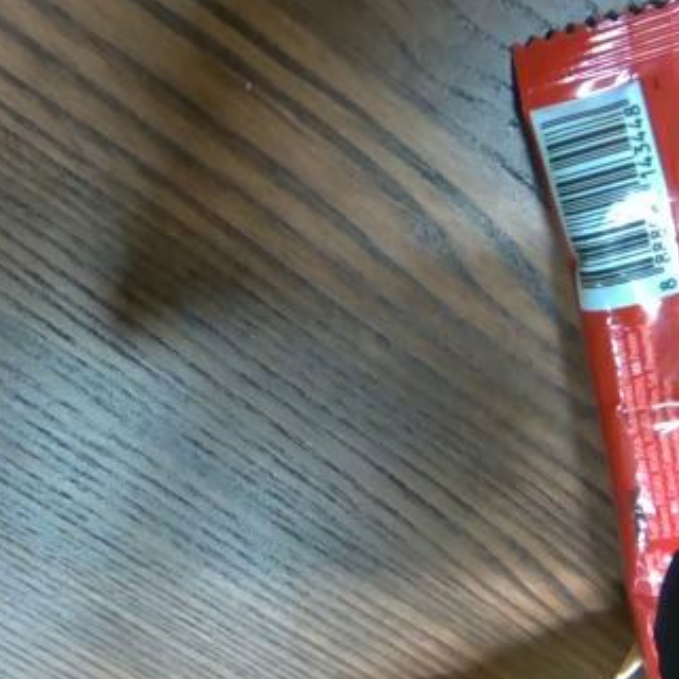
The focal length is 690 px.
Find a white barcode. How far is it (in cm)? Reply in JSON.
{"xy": [597, 143], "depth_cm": 10.3}
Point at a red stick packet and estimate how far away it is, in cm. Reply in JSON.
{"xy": [643, 90], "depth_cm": 10.0}
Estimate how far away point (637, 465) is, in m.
0.116
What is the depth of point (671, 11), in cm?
9.8
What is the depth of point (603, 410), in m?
0.116
